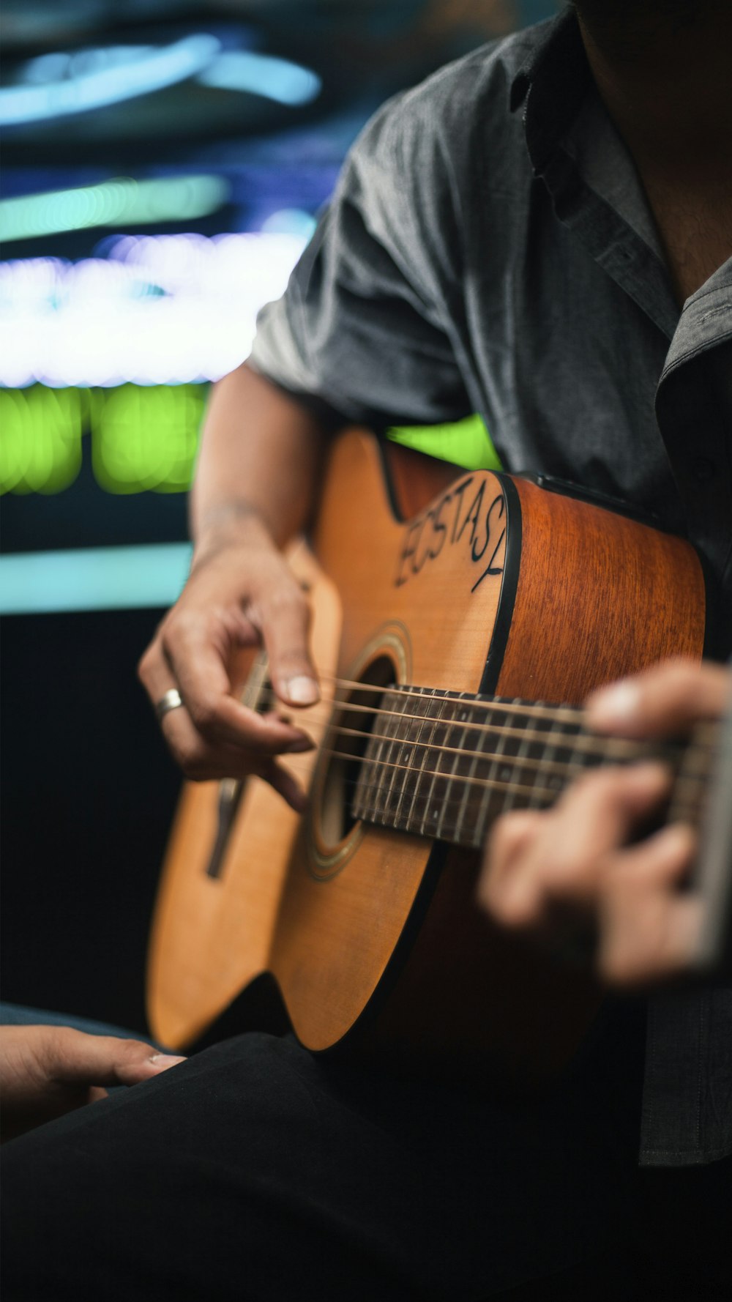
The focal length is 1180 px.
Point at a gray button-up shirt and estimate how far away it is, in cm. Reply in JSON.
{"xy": [541, 356], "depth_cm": 76.4}
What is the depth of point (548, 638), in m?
0.613
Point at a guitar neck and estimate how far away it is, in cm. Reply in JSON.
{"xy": [493, 763], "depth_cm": 52.7}
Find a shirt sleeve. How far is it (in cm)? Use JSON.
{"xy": [375, 287], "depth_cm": 90.7}
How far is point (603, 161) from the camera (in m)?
0.687
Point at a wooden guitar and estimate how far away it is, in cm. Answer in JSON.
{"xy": [419, 764], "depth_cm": 61.1}
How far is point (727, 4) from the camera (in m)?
0.607
